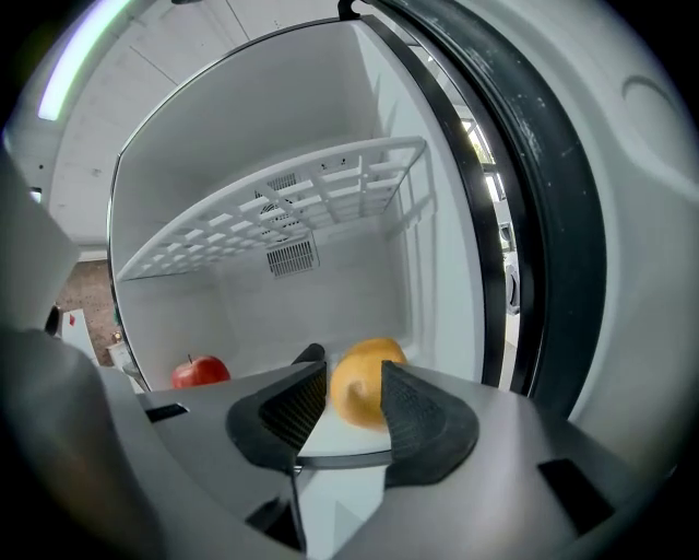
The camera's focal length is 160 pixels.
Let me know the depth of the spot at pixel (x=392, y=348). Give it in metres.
Somewhere near 0.143 m.

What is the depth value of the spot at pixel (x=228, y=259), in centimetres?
About 28.1 cm.

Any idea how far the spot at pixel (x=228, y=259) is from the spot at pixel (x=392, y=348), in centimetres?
Straight line: 32.6 cm.

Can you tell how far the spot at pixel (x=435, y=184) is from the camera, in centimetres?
It's 8.6 cm away.

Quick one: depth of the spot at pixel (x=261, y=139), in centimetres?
Its depth is about 21.6 cm.

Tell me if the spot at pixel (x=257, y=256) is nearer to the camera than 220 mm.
no

